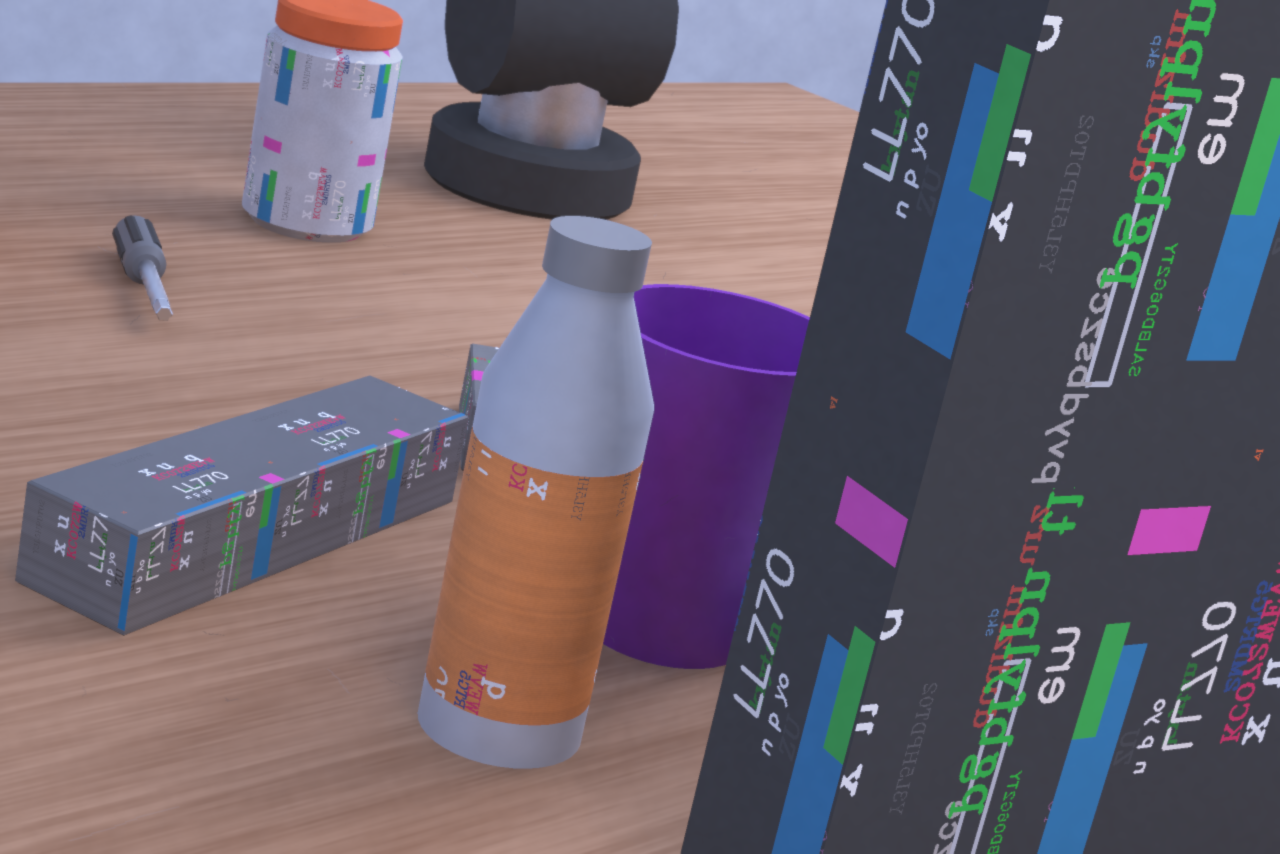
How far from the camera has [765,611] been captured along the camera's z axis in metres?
0.60

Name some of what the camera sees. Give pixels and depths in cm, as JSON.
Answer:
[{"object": "jar", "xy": [323, 119], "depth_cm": 113.3}, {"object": "bottle", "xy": [544, 509], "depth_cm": 67.5}]

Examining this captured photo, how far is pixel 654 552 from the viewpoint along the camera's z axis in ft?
2.54

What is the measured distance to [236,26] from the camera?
333.4cm

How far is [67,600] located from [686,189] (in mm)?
732

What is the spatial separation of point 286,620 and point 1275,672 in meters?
0.32

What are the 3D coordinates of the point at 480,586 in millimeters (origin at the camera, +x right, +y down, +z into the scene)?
(-47, 47, 689)

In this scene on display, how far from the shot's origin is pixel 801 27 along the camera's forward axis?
11.503 feet

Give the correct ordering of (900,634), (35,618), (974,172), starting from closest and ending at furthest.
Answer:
(974,172) → (900,634) → (35,618)

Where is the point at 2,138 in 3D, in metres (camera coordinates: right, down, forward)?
(-0.333, -0.151, 1.218)

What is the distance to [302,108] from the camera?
1132mm

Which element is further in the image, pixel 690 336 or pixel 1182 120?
pixel 690 336

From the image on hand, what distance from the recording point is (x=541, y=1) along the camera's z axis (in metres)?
1.25

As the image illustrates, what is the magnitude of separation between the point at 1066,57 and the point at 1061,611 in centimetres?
14.9

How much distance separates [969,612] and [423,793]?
190mm

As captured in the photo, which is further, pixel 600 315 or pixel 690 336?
pixel 690 336

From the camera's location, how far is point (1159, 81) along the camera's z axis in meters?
0.54

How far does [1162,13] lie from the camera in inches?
20.74
